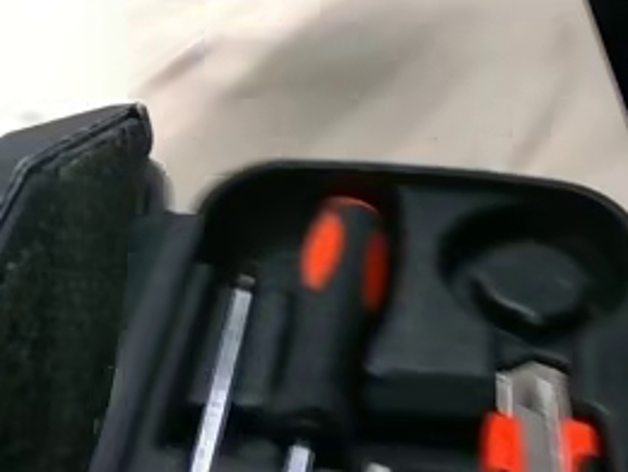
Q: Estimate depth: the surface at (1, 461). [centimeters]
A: Its depth is about 6.9 cm.
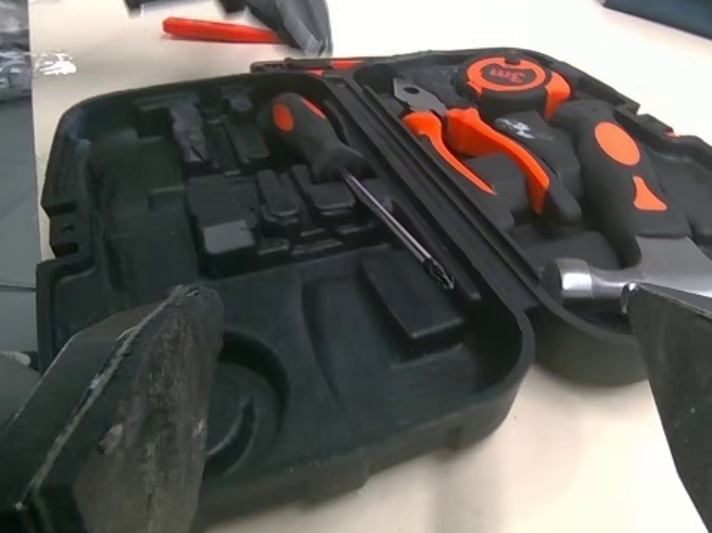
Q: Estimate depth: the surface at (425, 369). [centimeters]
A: Its depth is about 19.4 cm.
